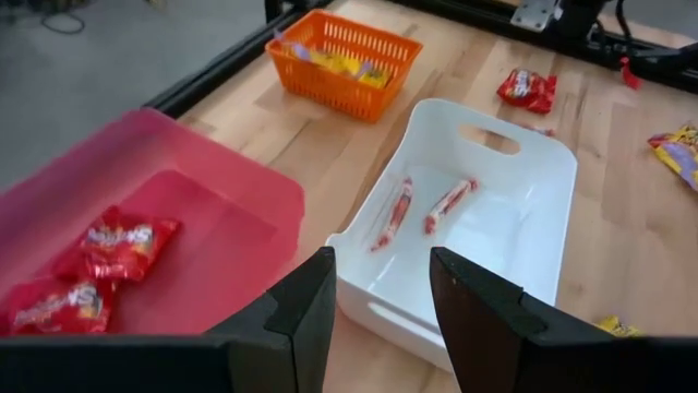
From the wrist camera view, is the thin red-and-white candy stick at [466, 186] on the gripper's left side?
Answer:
no
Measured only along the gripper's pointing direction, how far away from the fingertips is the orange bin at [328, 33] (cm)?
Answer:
Depth-wise, along the approach, the orange bin at [328, 33] lies in front of the fingers by 41.2 centimetres.
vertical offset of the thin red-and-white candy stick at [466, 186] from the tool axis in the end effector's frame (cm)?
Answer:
The up/down offset of the thin red-and-white candy stick at [466, 186] from the tool axis, in the gripper's frame, is 5.0 centimetres down.
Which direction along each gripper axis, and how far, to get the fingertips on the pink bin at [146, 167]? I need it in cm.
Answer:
The TCP reaches the pink bin at [146, 167] after a tool-frame translation of 20.9 centimetres left, 3.1 centimetres down and 23.0 centimetres forward.
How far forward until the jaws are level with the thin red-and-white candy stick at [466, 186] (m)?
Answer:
The axial distance from the jaws to the thin red-and-white candy stick at [466, 186] is 0.233 metres.
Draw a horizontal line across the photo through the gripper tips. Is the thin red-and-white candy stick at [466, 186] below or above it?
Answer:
In the photo, the thin red-and-white candy stick at [466, 186] is above the gripper tips.
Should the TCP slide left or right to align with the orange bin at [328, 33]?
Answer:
For alignment with the orange bin at [328, 33], the direction of travel is left.
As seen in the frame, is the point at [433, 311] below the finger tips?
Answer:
Yes.
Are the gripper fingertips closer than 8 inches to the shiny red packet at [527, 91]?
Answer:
no
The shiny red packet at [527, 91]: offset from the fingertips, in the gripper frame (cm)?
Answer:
Measured from the fingertips in gripper coordinates, the shiny red packet at [527, 91] lies 20.7 centimetres right, 3.3 centimetres up and 36.2 centimetres forward.
